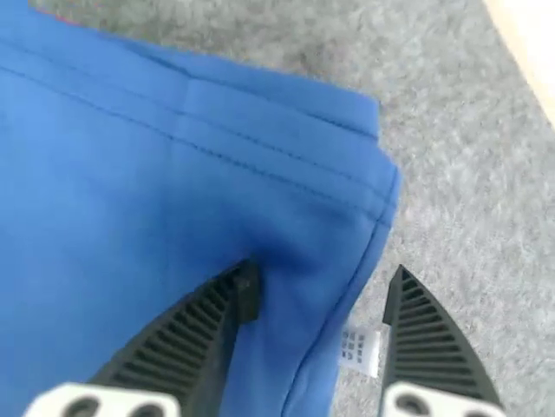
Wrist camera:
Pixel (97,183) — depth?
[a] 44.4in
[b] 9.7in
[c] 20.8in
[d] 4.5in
[d] 4.5in
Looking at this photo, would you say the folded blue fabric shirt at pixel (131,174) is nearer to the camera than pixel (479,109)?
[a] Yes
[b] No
[a] Yes
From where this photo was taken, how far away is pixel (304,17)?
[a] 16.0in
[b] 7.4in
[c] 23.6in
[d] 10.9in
[b] 7.4in
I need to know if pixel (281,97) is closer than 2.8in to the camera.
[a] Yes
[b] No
[b] No
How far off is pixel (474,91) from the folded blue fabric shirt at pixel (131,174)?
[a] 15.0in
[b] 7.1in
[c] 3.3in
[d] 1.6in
[b] 7.1in
